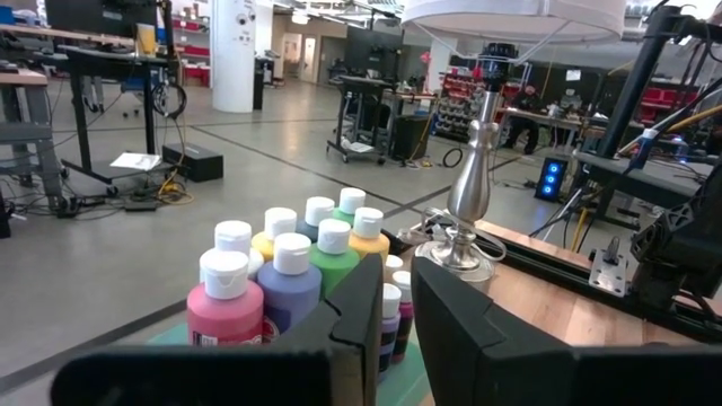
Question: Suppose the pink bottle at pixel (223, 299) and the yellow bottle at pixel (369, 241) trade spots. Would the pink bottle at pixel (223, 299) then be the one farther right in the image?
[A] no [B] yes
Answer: B

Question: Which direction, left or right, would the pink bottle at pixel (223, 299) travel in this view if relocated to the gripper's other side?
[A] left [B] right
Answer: B

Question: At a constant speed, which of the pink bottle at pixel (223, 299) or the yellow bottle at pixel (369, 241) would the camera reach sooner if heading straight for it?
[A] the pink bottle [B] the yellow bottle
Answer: A

